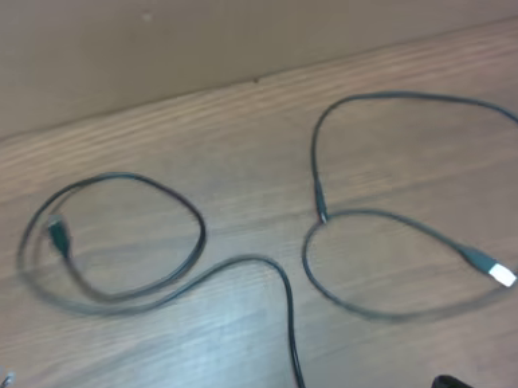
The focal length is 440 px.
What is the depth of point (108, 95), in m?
0.460
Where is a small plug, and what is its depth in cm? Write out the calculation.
Location: (483, 262)
Endpoints: (457, 247), (514, 280)
Span in pixels = sqrt((514 - 457)^2 + (280 - 247)^2) = 66 px
Physical span ≈ 5.7 cm
Distance = focal length * physical span / span in pixels = 440 * 5.7 / 66 = 38.0 cm
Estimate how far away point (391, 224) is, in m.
0.420
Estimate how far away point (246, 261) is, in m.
0.416
